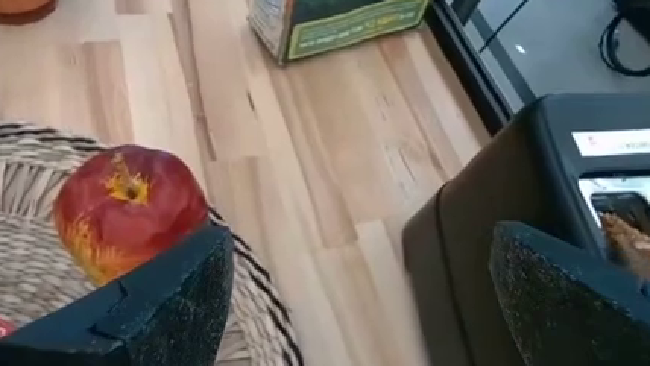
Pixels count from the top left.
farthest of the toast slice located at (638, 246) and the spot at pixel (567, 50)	the spot at pixel (567, 50)
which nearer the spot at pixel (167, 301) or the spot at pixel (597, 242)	the spot at pixel (167, 301)
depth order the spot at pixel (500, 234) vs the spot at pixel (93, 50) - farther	the spot at pixel (93, 50)
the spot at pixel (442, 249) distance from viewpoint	305 millimeters
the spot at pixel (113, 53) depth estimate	381 millimeters
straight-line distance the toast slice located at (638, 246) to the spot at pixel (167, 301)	191 millimeters
